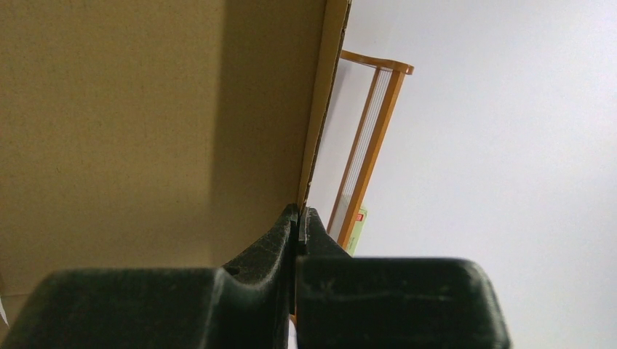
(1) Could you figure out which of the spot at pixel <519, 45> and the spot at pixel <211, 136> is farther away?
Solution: That's the spot at pixel <519, 45>.
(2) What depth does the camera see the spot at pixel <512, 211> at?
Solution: Maybe 69.1 centimeters.
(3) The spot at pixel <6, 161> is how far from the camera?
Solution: The depth is 14.4 centimeters.
